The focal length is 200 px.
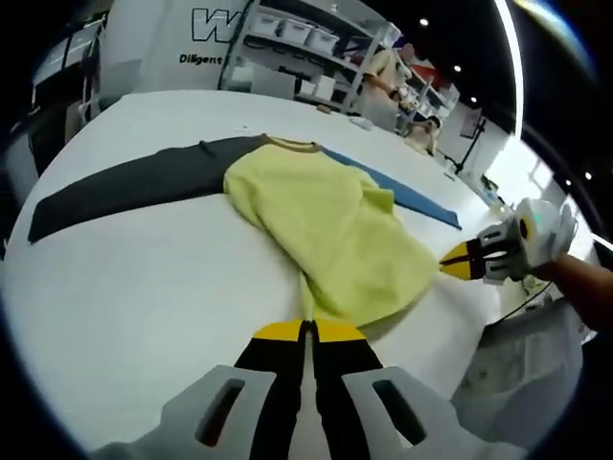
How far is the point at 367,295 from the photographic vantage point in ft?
0.533

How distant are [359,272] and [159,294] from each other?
6.81 inches

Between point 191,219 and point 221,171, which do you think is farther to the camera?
point 221,171

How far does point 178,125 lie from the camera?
331mm

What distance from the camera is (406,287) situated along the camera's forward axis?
0.565 ft

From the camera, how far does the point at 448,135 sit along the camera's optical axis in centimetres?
381.5

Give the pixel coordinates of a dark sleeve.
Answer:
(124, 187)

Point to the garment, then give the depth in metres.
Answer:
(326, 225), 0.204 metres

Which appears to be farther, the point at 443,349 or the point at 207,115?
the point at 207,115

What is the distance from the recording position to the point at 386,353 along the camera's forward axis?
151mm

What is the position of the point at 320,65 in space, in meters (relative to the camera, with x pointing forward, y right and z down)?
(2.171, 0.128, -2.298)

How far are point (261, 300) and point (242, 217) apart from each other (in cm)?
9.8

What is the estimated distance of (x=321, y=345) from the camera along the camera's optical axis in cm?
7.8

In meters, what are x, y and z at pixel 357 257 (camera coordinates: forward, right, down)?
(0.193, 0.045, 0.027)

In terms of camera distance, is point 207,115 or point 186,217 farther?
point 207,115

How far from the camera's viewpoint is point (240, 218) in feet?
0.691

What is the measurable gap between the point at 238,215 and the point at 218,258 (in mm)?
62

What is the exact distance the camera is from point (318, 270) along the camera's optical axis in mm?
171

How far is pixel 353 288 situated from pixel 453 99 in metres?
5.780

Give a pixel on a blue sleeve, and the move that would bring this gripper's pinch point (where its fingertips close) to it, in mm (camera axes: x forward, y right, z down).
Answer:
[412, 196], offset (324, 249, -130)
